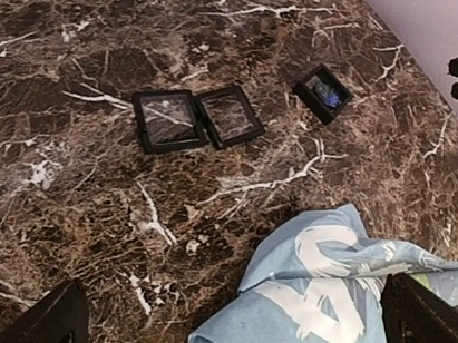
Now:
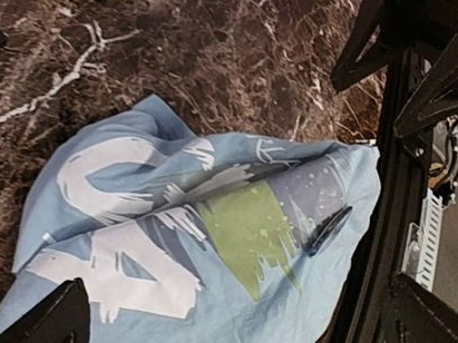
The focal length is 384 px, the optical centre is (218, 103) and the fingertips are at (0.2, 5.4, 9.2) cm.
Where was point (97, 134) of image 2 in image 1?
[325, 218]
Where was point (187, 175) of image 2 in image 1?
[375, 260]
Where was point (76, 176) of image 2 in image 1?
[309, 241]
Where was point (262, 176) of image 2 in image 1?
[420, 272]
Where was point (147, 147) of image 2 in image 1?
[354, 236]
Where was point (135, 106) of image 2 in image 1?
[339, 207]
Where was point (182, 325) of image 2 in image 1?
out of view
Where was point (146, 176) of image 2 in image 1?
[352, 254]
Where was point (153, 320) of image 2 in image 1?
out of view
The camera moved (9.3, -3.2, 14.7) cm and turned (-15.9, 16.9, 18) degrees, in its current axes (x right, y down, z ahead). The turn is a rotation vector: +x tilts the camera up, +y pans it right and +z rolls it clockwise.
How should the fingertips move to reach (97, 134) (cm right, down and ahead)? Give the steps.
Match in image 1: (325, 218)
Lens distortion: too large to triangulate
Estimated depth ≈ 25.4 cm
Right of the camera ≈ -8.3 cm
Down from the camera ≈ 2.1 cm
Offset = (right, down, depth) − fingertips = (-8.3, 2.1, 25.4) − (0.2, 5.4, 9.2) = (-8.5, -3.3, 16.2) cm
Would the fingertips close on that exact spot? no
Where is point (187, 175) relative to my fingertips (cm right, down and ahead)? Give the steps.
Match in image 1: (375, 260)
Lens distortion: too large to triangulate
Estimated depth ≈ 25.2 cm
Right of the camera = (x − centre x) × depth ÷ focal length = (187 − 218) × 25.2 ÷ 384 = -2.0 cm
Down from the camera = (y − centre y) × depth ÷ focal length = (175 − 103) × 25.2 ÷ 384 = 4.7 cm
Offset = (right, down, depth) − fingertips = (-2.0, 4.7, 25.2) − (0.2, 5.4, 9.2) = (-2.2, -0.7, 16.0) cm
Would the fingertips close on that exact spot? no
